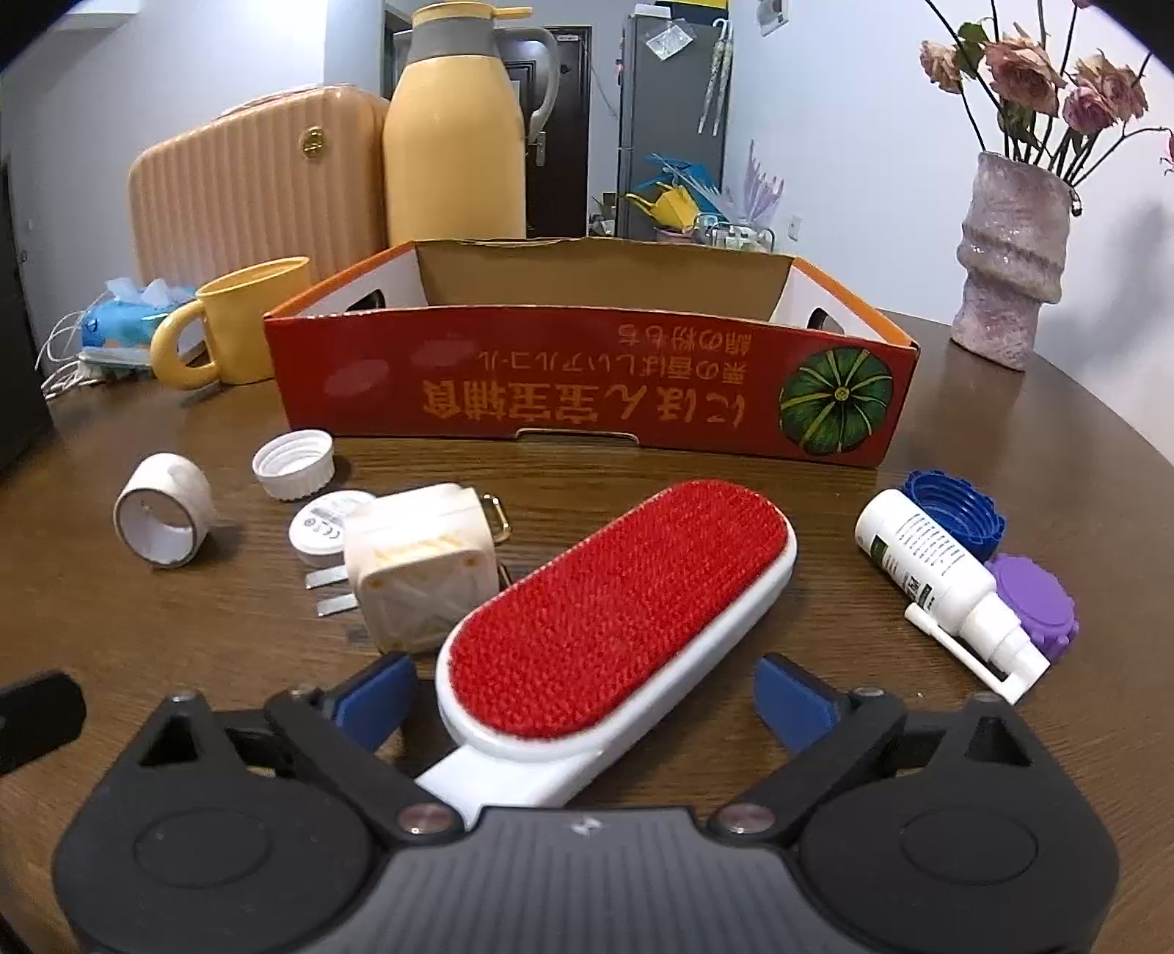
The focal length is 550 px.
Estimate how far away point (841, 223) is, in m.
1.232
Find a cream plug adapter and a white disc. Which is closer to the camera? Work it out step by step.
Cream plug adapter: pixel (415, 566), depth ≈ 14.2 cm
White disc: pixel (327, 525), depth ≈ 19.6 cm
Compare the depths: 14.2 < 19.6
Answer: cream plug adapter
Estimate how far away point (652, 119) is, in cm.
222.9
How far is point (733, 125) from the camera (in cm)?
210.8
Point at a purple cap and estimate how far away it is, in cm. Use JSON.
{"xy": [1035, 606], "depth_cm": 15.5}
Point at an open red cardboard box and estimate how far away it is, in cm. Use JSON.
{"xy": [588, 397], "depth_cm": 24.4}
